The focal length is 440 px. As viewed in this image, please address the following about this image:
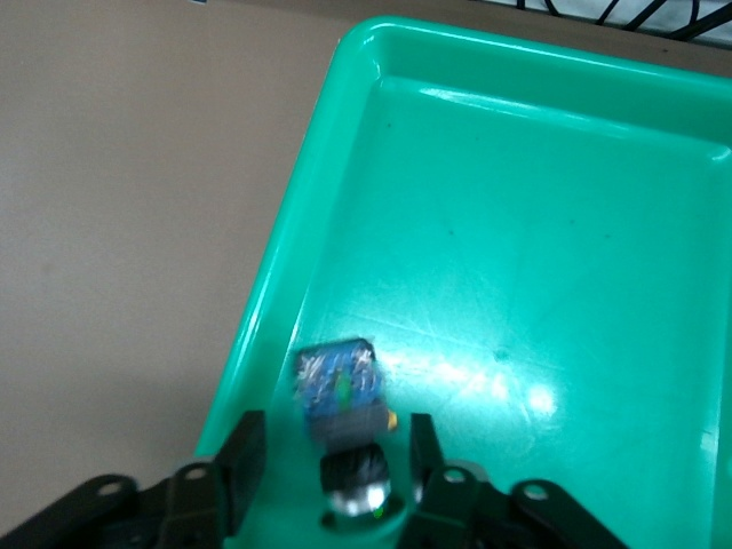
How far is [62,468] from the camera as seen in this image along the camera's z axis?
21.8 centimetres

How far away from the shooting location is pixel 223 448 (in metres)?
0.130

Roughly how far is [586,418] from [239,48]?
294 millimetres

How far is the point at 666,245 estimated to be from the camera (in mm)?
234

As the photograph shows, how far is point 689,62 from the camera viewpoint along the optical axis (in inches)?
10.41

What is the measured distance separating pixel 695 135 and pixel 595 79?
0.068 metres

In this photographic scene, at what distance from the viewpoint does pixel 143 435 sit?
0.723 ft

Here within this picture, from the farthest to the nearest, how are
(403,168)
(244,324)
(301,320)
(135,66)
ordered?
(135,66) → (403,168) → (301,320) → (244,324)

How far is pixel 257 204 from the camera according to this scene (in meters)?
0.251

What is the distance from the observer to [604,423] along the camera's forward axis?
0.697 ft

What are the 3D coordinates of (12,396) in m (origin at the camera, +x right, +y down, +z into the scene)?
(-0.186, 0.062, 0.228)

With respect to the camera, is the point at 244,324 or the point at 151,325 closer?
the point at 244,324

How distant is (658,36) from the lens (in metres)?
0.273

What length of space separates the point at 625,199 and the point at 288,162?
0.624 ft

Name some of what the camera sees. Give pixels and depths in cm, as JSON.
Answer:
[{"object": "blurred button", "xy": [335, 384], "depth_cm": 18.4}, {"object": "green tray", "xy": [276, 287], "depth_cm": 21.7}]

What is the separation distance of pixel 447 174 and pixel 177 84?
0.179 m

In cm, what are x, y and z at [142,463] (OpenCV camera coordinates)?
(-11.2, 9.3, 21.7)

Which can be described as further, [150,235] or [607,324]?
[150,235]
